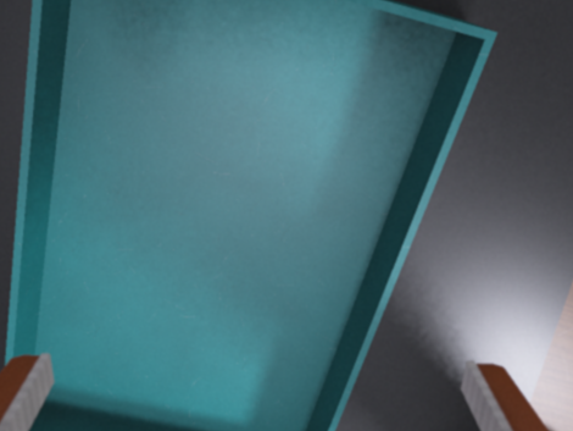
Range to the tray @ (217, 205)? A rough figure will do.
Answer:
About 27 centimetres.
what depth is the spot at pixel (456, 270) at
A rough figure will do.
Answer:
About 29 centimetres.
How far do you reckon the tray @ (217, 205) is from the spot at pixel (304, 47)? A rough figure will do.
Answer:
About 8 centimetres.
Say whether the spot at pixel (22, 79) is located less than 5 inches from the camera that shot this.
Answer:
No.
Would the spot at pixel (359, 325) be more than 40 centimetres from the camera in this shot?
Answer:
No.
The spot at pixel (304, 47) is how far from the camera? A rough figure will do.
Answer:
About 24 centimetres.
